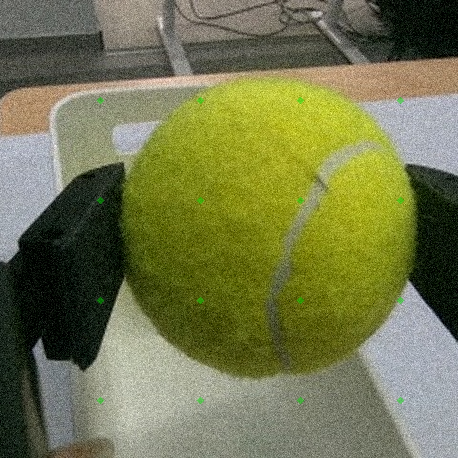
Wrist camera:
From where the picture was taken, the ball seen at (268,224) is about 6.3 cm away.
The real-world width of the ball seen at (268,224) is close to 5.5 cm.
